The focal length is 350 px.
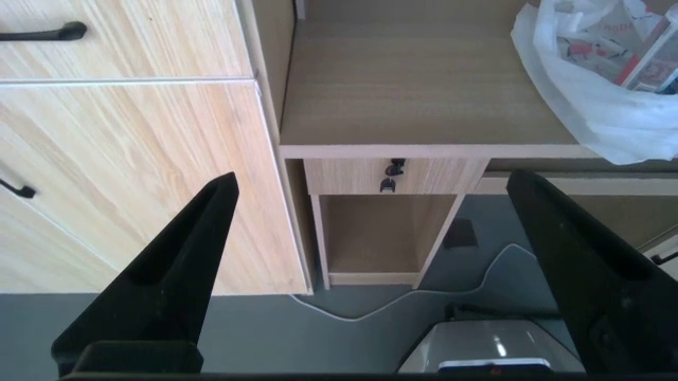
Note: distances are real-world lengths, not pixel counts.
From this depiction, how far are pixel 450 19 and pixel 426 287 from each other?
2.149ft

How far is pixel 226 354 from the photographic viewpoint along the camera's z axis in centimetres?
86.3

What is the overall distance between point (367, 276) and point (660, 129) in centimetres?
64.0

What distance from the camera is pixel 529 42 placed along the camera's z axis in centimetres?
47.5

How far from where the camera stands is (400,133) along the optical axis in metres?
0.422

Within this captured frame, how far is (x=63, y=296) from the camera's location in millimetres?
970

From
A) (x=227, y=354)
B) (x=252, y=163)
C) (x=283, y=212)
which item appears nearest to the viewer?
(x=252, y=163)

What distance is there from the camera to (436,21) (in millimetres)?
577

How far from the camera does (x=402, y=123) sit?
1.424 feet

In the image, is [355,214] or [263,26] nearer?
[263,26]

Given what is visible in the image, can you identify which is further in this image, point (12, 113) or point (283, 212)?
point (283, 212)

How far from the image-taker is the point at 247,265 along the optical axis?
693 mm

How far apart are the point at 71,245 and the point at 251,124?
0.526 metres

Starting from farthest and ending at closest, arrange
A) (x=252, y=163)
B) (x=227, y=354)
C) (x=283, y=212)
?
1. (x=227, y=354)
2. (x=283, y=212)
3. (x=252, y=163)

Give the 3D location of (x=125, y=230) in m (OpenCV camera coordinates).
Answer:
(-0.360, 0.058, 0.580)

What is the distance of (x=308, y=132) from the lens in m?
0.421

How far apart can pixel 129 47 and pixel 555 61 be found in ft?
1.553

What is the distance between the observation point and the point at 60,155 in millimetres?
423

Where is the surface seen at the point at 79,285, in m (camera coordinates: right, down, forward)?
(-0.662, 0.228, 0.876)

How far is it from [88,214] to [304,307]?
556 millimetres

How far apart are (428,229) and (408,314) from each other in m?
0.277

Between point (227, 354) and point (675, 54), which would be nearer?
point (675, 54)

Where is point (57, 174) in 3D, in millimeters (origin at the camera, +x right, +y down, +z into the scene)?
(-375, -30, 456)
